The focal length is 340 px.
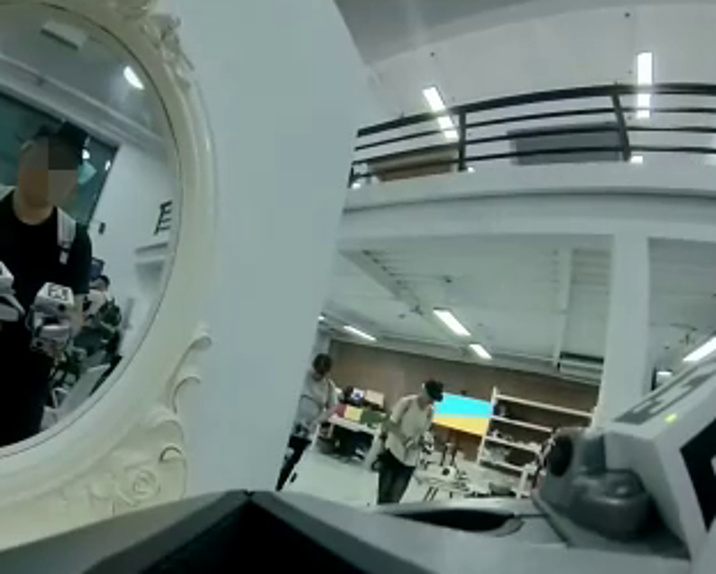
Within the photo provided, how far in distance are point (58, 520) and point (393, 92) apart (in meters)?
5.866

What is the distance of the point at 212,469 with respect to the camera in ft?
1.679

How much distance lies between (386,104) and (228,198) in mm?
5465

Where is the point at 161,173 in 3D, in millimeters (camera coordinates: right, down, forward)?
(-256, -164, 412)

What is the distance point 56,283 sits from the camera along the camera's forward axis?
0.302m

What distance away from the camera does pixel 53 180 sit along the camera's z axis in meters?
0.297

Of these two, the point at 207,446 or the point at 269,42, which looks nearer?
the point at 207,446

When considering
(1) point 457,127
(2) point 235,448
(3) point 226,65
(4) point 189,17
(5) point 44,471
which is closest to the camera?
(5) point 44,471

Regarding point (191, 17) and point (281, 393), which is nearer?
point (191, 17)

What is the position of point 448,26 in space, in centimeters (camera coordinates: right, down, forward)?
(116.7, -286.9, 359.3)

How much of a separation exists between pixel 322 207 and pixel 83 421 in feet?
2.079

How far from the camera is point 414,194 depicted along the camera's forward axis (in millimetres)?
2781

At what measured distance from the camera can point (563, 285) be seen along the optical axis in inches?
135.17

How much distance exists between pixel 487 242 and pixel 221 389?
98.36 inches

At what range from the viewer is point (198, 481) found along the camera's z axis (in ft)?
1.582

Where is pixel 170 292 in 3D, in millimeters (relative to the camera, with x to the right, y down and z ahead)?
(-249, 4, 420)

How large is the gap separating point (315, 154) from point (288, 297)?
12.62 inches

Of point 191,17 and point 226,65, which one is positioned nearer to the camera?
point 191,17

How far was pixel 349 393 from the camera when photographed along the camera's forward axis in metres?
5.168

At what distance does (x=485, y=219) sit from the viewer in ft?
8.281

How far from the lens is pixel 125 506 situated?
334mm

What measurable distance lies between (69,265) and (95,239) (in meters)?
0.046

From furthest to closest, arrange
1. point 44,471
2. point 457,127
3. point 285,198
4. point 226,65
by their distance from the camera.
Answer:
1. point 457,127
2. point 285,198
3. point 226,65
4. point 44,471
